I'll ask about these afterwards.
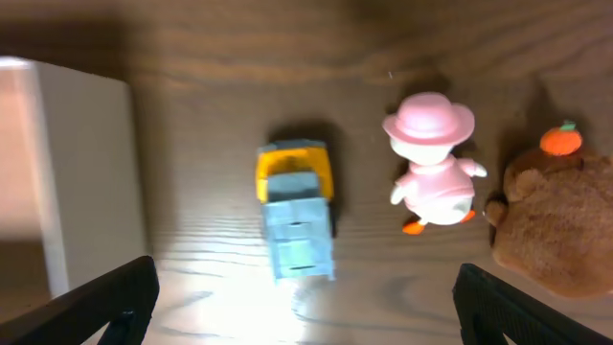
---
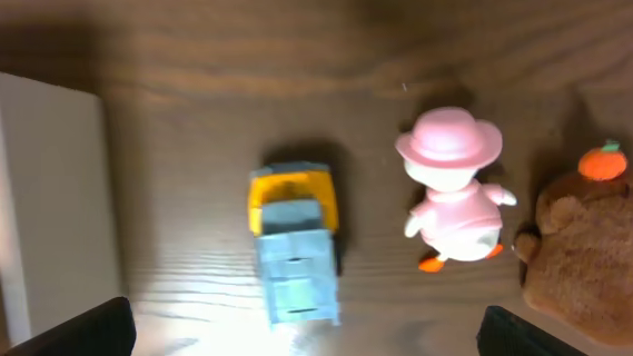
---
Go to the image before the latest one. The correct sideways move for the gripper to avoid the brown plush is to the left.
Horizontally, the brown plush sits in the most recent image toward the right.
